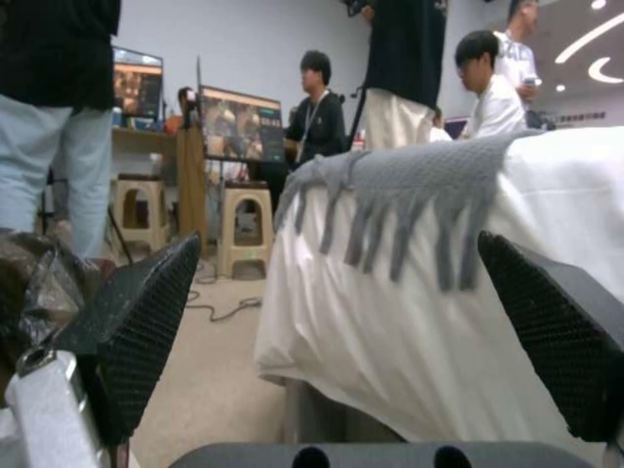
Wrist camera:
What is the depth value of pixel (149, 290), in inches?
3.3 inches.
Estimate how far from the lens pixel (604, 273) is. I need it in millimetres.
230 millimetres.
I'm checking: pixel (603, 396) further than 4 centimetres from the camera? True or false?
True.
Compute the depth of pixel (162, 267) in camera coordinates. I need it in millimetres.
92 millimetres.
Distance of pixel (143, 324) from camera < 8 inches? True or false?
True.
